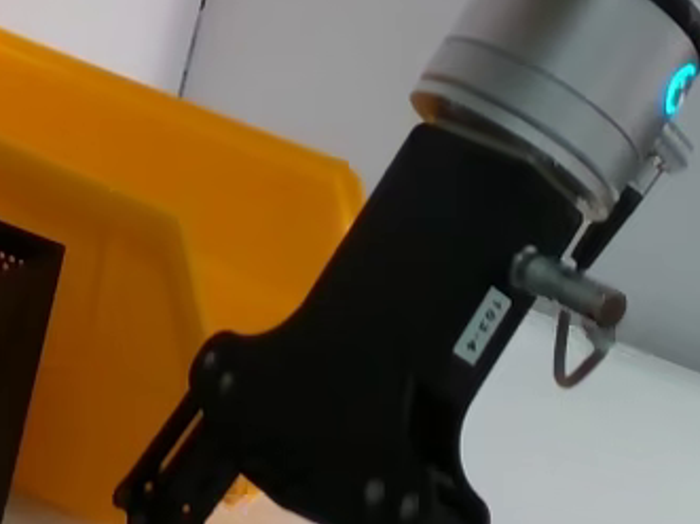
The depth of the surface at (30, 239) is 0.368 m.
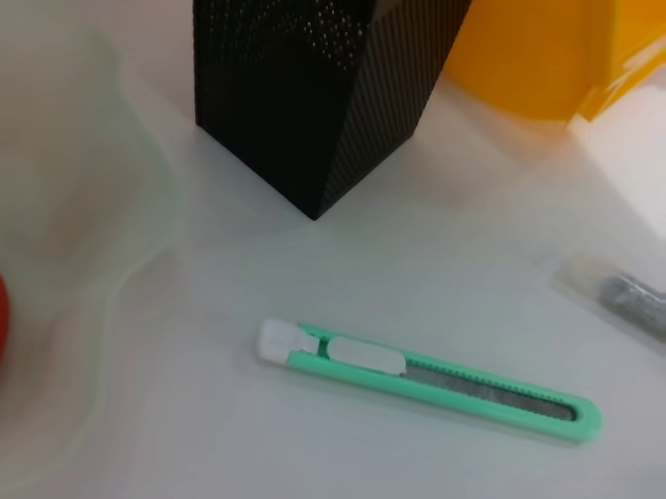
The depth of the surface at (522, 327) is 0.251 m.
